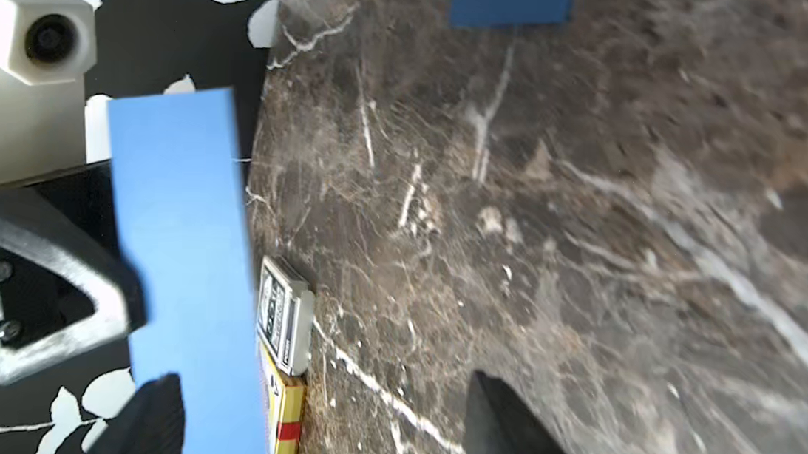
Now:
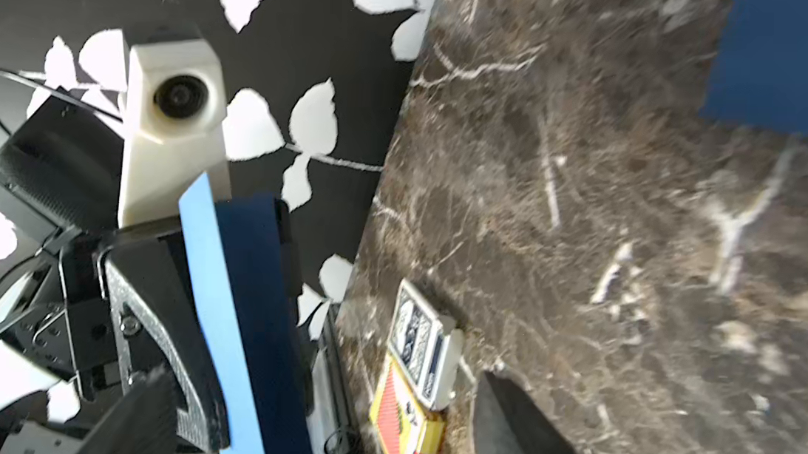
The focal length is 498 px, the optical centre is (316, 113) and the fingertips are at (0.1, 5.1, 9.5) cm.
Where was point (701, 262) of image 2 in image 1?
[465, 163]
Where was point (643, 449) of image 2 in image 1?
[438, 348]
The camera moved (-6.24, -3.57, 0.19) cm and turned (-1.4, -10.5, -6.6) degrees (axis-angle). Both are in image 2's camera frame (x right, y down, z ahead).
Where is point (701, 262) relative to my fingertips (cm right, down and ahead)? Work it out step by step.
In image 1: (465, 163)
Lens distortion: small
With the camera's turn undone = (465, 163) rotated by (1.4, 10.5, 6.6) degrees = (564, 178)
Shift in x = 564 - 701 = -137 px
Pixels from centre = 564 - 316 = 248 px
Depth = (focal length * move right - pixels from centre * move ahead) / shift = (498 * (-6.24) - 248 * 0.19) / (-137) = (-3107.52 - 47.12) / (-137) = -3154.64 / (-137) = 23.0 cm
Right of the camera: about 17.8 cm
Down from the camera: about 6.5 cm
From the fingertips = (right, down, depth) - fingertips = (17.8, 6.5, 23.0) - (0.1, 5.1, 9.5) = (17.7, 1.4, 13.5) cm
Between the fingers? no
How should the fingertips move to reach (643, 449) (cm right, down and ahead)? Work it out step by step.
In image 1: (438, 348)
Lens distortion: small
With the camera's turn undone = (438, 348) rotated by (1.4, 10.5, 6.6) degrees = (509, 365)
Shift in x = 509 - 643 = -134 px
Pixels from centre = 509 - 316 = 193 px
Depth = (focal length * move right - pixels from centre * move ahead) / shift = (498 * (-6.24) - 193 * 0.19) / (-134) = (-3107.52 - 36.67) / (-134) = -3144.19 / (-134) = 23.5 cm
Right of the camera: about 15.5 cm
Down from the camera: about 14.8 cm
From the fingertips = (right, down, depth) - fingertips = (15.5, 14.8, 23.5) - (0.1, 5.1, 9.5) = (15.4, 9.7, 14.0) cm
Between the fingers? no
